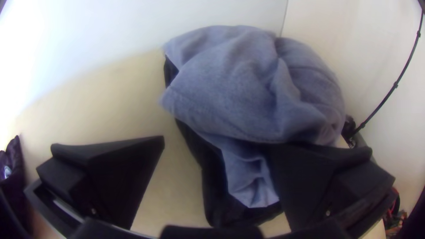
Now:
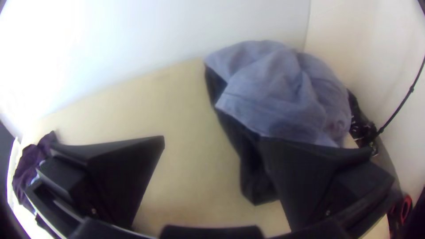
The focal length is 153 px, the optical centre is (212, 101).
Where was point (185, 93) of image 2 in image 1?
[140, 90]
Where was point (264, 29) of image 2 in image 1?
[237, 18]
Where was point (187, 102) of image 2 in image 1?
[142, 100]
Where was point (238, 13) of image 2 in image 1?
[208, 0]
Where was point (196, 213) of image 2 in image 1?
out of view
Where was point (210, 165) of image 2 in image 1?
[166, 180]
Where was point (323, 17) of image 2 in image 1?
[303, 7]
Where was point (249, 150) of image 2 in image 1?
[211, 165]
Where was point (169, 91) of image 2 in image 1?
[124, 88]
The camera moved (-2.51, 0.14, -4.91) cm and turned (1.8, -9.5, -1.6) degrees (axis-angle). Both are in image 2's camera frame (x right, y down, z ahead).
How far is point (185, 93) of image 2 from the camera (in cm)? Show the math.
In image 1: (140, 90)
Lens distortion: too large to triangulate
Depth ≈ 30.2 cm
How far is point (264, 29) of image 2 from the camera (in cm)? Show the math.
In image 1: (237, 18)
Lens distortion: too large to triangulate
Depth ≈ 49.1 cm
